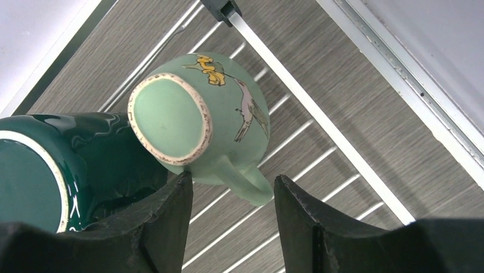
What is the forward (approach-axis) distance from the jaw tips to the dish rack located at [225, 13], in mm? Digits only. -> 75
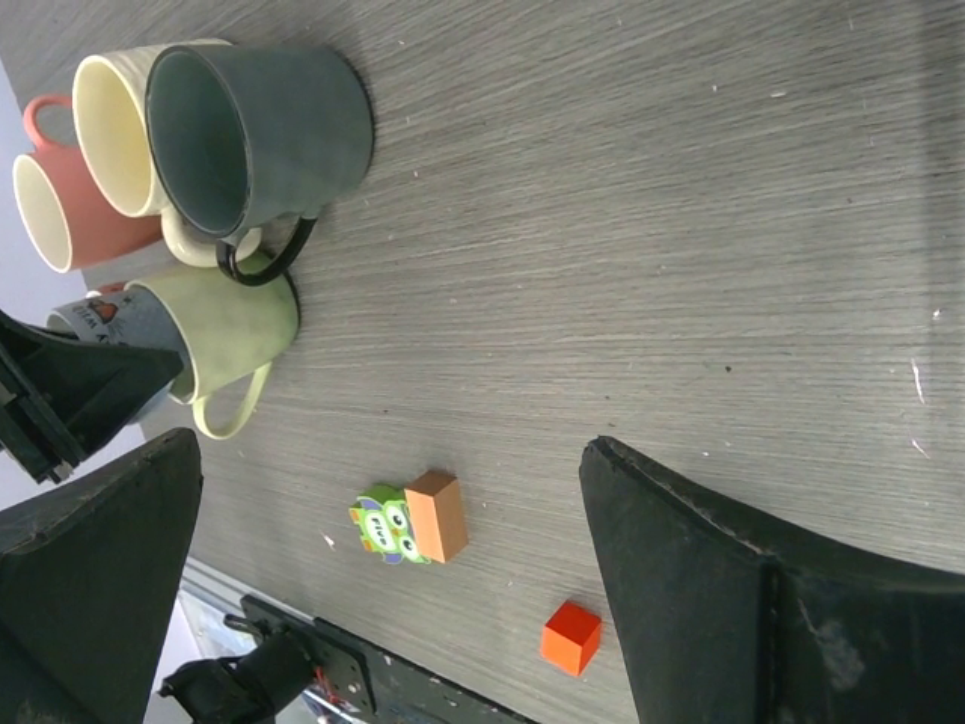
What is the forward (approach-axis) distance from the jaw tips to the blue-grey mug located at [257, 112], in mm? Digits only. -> 193
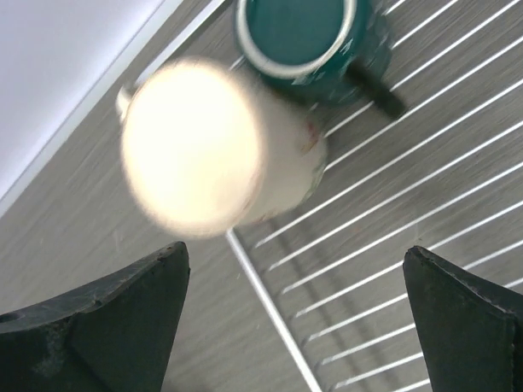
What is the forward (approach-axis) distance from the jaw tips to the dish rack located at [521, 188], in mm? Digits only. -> 113
